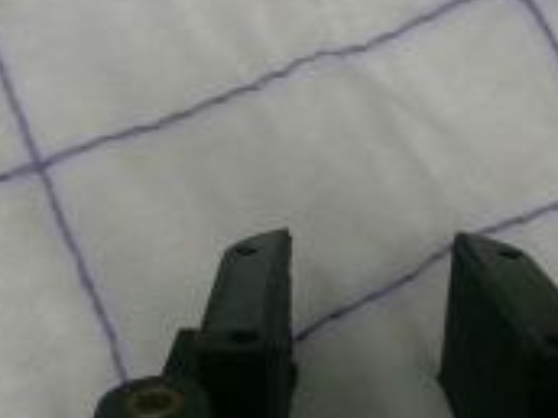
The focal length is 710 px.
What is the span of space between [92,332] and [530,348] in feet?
0.229

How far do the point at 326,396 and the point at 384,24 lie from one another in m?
0.078

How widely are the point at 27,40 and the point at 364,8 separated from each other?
67mm

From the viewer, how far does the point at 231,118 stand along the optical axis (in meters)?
0.133

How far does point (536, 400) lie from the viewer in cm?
6.7

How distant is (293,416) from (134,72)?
0.071 meters

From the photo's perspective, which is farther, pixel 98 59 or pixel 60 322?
pixel 98 59

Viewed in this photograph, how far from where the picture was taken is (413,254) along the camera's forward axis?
12.1cm

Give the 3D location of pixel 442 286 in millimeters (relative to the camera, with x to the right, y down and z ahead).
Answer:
(28, 13, 119)

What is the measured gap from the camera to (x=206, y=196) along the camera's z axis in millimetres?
125

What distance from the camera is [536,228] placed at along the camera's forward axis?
126 millimetres

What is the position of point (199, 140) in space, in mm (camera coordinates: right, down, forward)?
(-14, -12, 130)

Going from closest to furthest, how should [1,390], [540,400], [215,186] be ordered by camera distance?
1. [540,400]
2. [1,390]
3. [215,186]

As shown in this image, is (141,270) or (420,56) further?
(420,56)

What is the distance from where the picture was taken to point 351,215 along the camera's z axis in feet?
0.408

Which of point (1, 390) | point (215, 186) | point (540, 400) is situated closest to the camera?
point (540, 400)

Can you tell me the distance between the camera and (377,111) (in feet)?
0.446

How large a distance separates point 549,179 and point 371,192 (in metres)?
0.034

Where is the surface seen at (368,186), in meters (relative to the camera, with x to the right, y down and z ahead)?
(0.016, -0.004, 0.128)

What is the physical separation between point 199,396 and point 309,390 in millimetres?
46

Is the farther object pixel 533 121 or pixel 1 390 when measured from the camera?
pixel 533 121

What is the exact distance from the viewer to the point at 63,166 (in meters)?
0.126

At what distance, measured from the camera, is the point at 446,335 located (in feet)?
0.351
